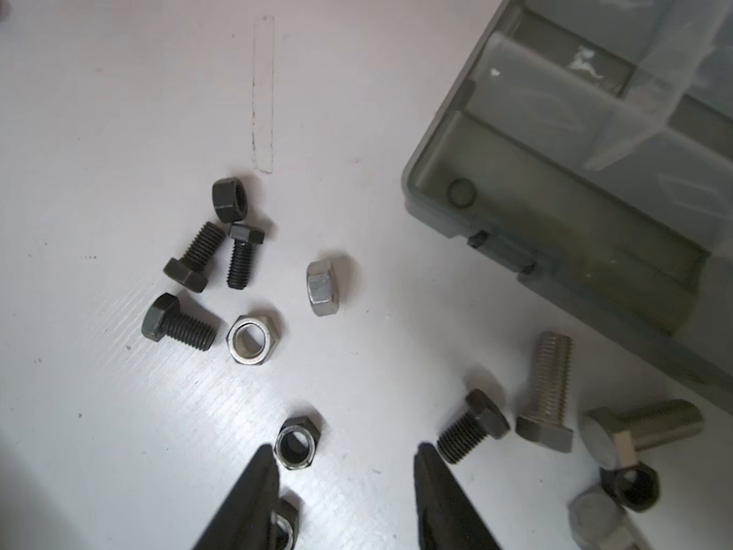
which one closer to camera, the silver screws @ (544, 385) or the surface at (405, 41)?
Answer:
the silver screws @ (544, 385)
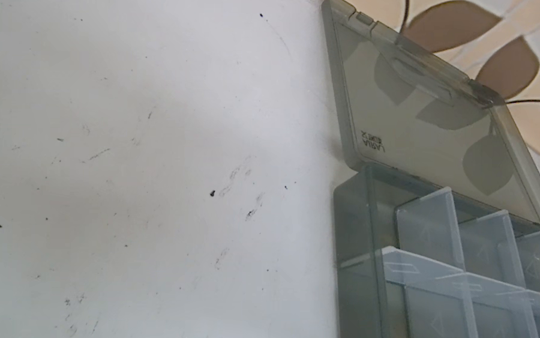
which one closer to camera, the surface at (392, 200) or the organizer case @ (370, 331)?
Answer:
the organizer case @ (370, 331)
